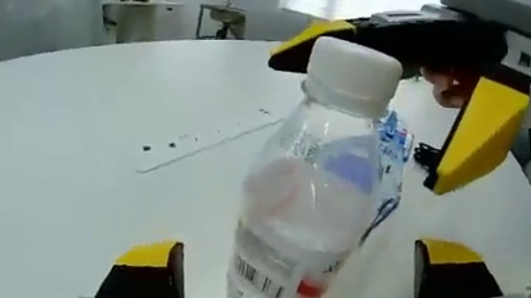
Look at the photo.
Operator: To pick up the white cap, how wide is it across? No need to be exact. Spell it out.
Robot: Two centimetres
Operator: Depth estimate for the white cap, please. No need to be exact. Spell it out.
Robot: Eight centimetres
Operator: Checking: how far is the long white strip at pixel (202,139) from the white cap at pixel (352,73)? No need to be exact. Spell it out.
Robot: Thirty centimetres
